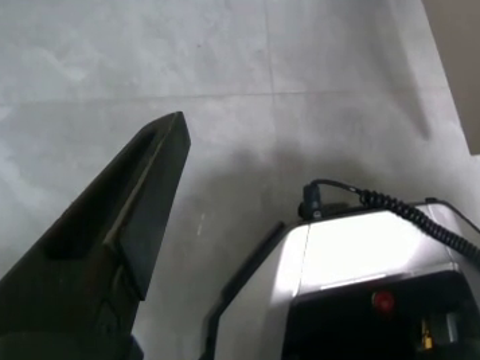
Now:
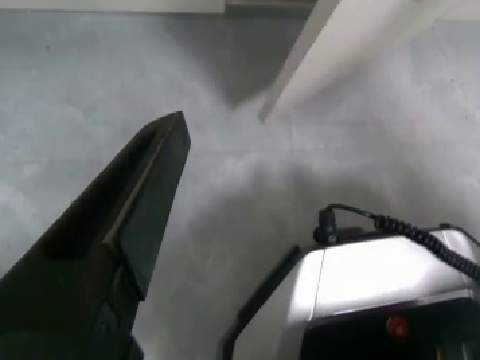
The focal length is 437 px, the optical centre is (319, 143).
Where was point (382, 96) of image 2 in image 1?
[364, 40]
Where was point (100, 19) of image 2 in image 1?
out of view
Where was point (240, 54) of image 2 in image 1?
out of view
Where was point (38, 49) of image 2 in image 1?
out of view
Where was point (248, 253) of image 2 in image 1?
[229, 196]
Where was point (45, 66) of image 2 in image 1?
[12, 5]
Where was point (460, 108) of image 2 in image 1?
hidden
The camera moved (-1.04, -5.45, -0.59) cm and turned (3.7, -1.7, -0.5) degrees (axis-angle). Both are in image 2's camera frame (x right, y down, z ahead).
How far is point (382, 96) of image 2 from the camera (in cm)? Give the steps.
Match in image 1: (364, 40)
Lens distortion: small
With the camera's turn undone = (364, 40) rotated by (-3.7, 1.7, 0.5) degrees = (377, 70)
Parallax in y = 70 - 96 = -26 px
Pixels from centre = 70 - 143 = -73 px
Depth = (focal length * move down - pixels from centre * move ahead) / parallax = (437 * (-5.45) - (-73) * (-0.59)) / (-26) = (-2381.65 - 43.07) / (-26) = -2424.72 / (-26) = 93.3 cm
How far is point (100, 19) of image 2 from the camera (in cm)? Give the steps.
Match in image 1: out of view, so can't triangulate
Depth ~ 80.6 cm
